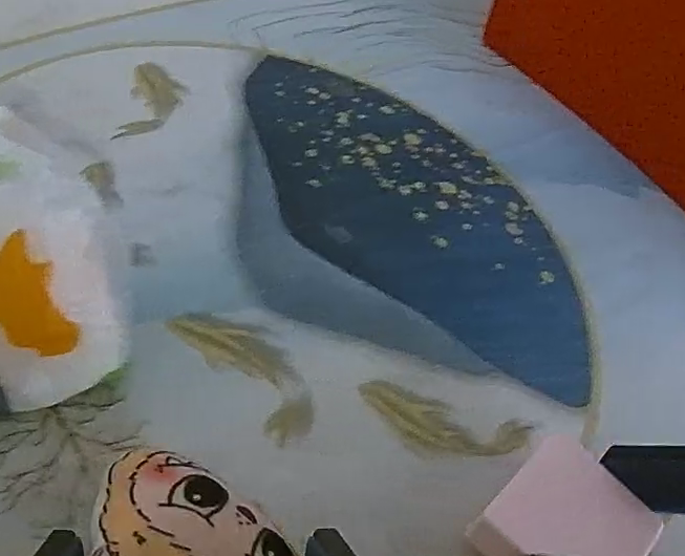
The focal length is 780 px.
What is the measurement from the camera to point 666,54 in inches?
12.22

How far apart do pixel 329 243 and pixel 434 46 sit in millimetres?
153

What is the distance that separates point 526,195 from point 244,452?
0.502 feet

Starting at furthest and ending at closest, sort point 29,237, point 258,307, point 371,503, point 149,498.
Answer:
point 258,307
point 371,503
point 29,237
point 149,498

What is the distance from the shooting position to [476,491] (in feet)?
0.617

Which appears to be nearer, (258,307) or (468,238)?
(258,307)

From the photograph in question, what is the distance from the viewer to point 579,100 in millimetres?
342

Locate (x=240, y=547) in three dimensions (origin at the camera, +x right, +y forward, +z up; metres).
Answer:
(-0.017, 0.127, -0.046)

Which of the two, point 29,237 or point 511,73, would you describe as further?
point 511,73

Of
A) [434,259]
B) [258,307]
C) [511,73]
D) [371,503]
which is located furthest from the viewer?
[511,73]

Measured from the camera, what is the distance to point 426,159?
0.279m

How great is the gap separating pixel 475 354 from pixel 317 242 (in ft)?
0.188

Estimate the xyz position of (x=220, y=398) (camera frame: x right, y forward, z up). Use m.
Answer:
(-0.030, 0.188, -0.029)

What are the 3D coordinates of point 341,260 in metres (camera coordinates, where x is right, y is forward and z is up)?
(0.000, 0.232, 0.005)

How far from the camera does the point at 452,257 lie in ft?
0.808

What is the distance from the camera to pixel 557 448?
19.4cm

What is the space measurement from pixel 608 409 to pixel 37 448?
158mm

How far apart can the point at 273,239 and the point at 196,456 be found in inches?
3.10

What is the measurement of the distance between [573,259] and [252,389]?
0.424 feet

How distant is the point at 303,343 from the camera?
20.7 cm

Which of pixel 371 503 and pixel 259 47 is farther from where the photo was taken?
pixel 259 47

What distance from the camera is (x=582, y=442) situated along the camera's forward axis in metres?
0.208

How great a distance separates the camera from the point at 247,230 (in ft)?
0.759
